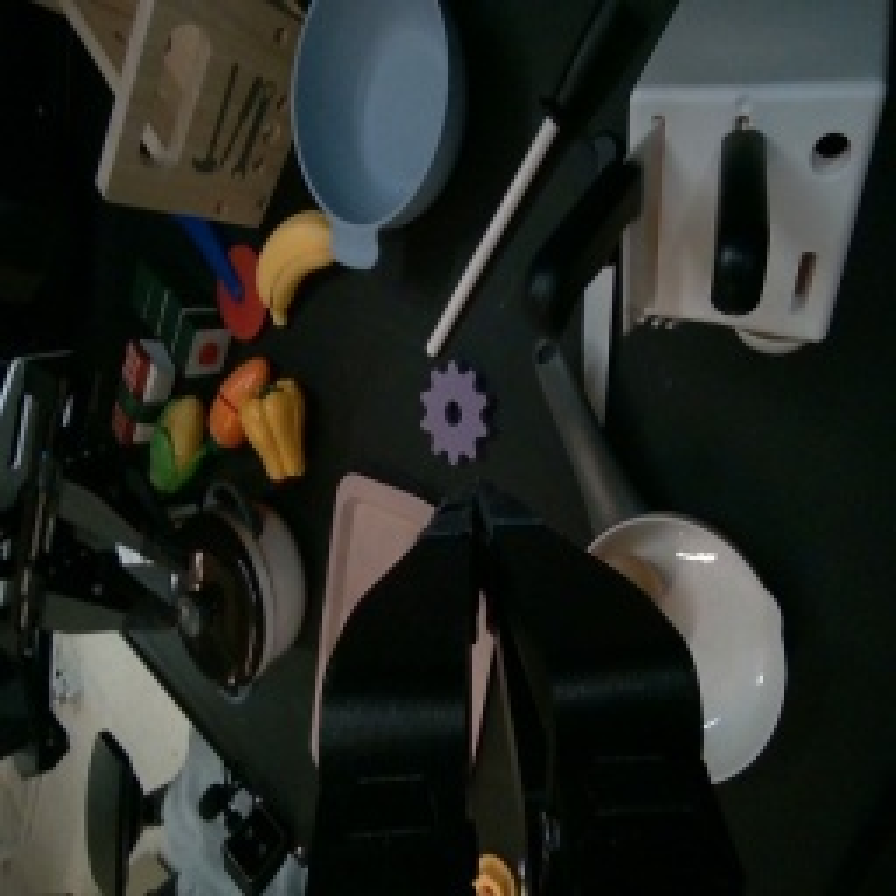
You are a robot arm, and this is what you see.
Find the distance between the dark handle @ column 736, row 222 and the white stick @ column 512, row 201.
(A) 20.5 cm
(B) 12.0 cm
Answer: A
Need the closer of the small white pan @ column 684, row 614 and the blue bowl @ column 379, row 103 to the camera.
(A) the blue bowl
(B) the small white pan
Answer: B
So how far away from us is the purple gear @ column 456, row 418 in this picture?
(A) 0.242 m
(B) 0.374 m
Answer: B
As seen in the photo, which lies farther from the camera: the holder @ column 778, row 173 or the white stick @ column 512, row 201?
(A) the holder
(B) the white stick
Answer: B
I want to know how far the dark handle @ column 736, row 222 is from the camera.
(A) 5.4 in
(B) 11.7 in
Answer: A
